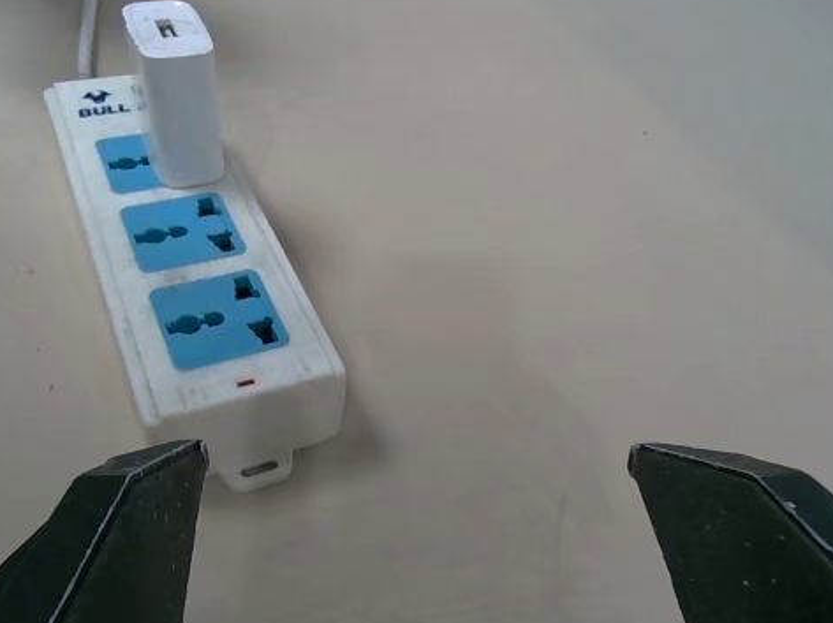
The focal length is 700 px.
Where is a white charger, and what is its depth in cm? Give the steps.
Pixel: (173, 48)
Opposite edges: (138, 98), (216, 86)
Span in pixels = √((216 - 138)² + (98 - 86)²) = 79 px
Real span ≈ 2.5 cm
Distance from the camera = focal length · real span / span in pixels = 700 · 2.5 / 79 = 22.2 cm
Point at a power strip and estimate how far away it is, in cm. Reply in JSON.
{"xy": [231, 361], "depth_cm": 18.4}
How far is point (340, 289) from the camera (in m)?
0.256
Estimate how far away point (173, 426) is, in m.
0.174
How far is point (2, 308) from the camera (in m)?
0.234
